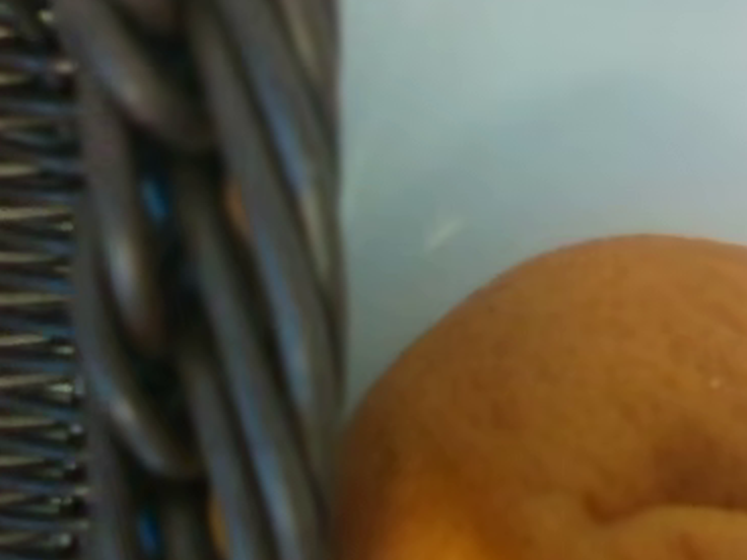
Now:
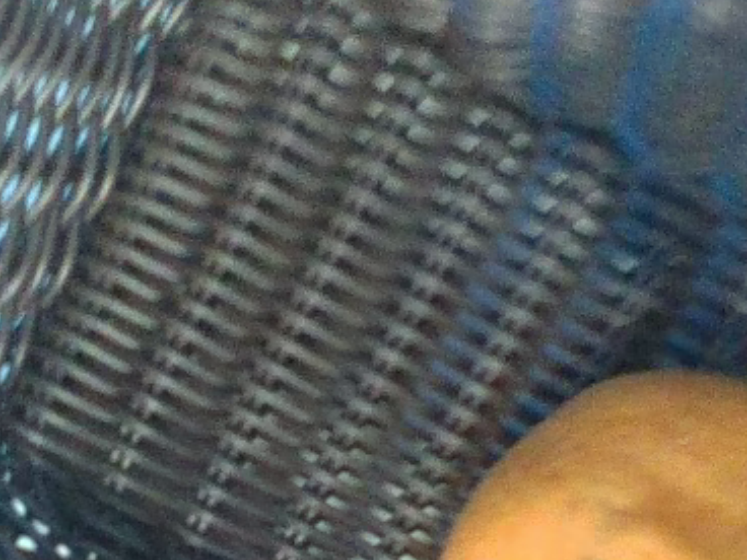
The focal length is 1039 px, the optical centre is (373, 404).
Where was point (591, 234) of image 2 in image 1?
out of view
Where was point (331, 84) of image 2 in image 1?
out of view
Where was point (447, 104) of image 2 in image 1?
out of view
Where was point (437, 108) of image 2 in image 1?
out of view
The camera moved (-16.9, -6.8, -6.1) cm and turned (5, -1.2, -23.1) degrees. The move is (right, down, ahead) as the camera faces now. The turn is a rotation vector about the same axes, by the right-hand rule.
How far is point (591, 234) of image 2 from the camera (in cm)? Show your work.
Match in image 1: out of view, so can't triangulate
Estimated depth ≈ 23.0 cm
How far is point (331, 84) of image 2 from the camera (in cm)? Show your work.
Match in image 1: out of view, so can't triangulate
Estimated depth ≈ 23.8 cm
